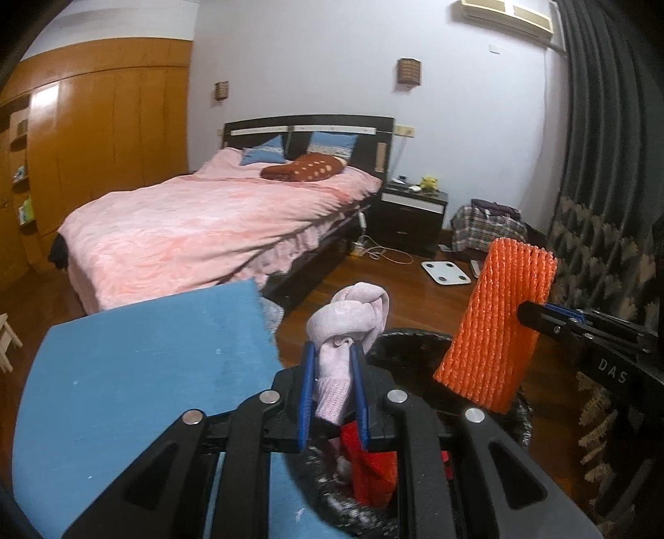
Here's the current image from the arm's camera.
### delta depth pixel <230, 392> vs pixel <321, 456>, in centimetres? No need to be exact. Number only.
9

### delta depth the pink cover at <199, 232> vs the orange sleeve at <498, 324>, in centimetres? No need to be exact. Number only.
58

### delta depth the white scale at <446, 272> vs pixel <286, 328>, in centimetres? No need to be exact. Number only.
51

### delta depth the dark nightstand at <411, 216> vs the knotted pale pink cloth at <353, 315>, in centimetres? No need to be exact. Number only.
161

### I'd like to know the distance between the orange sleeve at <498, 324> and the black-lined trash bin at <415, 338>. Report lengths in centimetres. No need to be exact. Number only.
25

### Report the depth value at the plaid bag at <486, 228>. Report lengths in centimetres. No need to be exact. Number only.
161

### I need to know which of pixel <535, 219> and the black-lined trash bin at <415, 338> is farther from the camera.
pixel <535, 219>

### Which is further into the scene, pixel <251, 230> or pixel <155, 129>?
pixel <155, 129>

